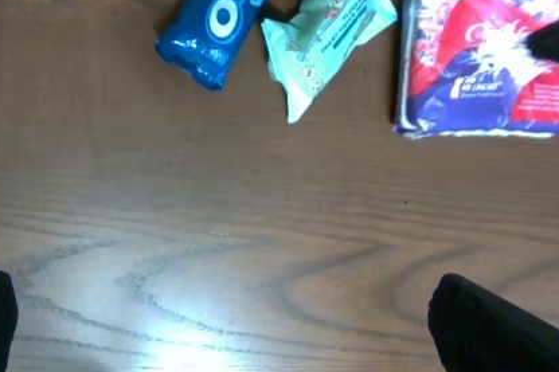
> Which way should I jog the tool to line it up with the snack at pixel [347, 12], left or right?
Right.
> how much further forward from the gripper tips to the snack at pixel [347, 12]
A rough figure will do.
255mm.
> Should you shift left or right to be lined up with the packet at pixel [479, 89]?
Right.
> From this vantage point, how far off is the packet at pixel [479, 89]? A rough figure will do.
312mm.
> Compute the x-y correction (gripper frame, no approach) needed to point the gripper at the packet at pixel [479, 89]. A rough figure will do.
Right by 185mm, down by 30mm.
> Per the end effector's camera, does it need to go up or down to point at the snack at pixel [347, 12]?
Up.
